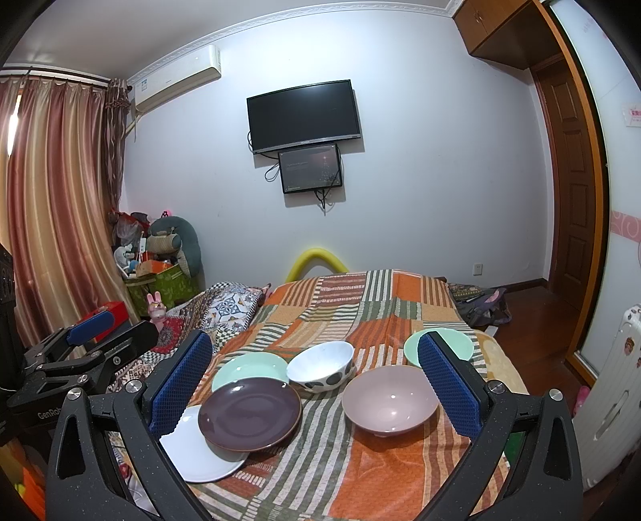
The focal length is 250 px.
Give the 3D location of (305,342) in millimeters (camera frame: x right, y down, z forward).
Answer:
(-22, 203, 647)

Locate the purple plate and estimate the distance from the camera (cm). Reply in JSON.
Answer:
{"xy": [249, 414], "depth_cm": 38.9}

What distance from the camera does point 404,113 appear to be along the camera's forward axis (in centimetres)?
138.9

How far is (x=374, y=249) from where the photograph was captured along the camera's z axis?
1.70 meters

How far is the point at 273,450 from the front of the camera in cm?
31.7

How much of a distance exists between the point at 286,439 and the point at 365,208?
1.51 meters

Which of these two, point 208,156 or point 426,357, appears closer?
point 426,357

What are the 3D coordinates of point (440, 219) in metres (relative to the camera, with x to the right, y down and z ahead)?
(0.909, -0.338, 1.584)

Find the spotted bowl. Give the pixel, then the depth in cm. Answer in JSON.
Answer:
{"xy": [321, 366], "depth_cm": 51.1}

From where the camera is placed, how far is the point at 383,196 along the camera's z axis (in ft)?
5.20

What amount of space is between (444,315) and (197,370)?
750mm

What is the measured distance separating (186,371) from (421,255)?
71.00 inches

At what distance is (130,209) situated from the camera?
1797mm

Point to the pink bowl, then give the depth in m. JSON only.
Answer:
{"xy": [391, 403], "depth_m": 0.365}

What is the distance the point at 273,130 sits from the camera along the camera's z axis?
1.46 metres

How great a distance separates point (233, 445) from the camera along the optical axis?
1.005 feet

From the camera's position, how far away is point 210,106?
1497 mm

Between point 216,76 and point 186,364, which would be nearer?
point 186,364

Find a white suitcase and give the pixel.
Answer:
(612, 393)

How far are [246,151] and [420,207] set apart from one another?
1286 millimetres

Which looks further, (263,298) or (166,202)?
(166,202)
